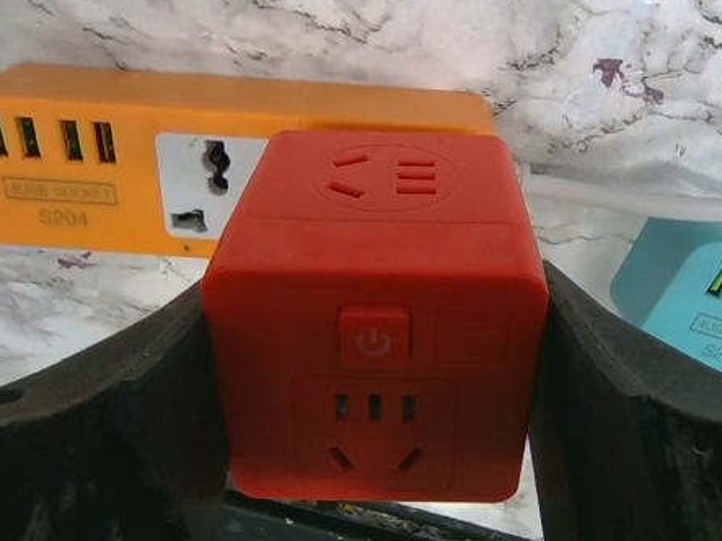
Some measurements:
Q1. open gripper how much for the plug at (x=375, y=290)? In inches, please.
A1. About 2.3 inches.

Q2. Depth check: which is nearer the camera, the orange power strip at (x=72, y=157) or the plug at (x=375, y=290)?
A2. The plug.

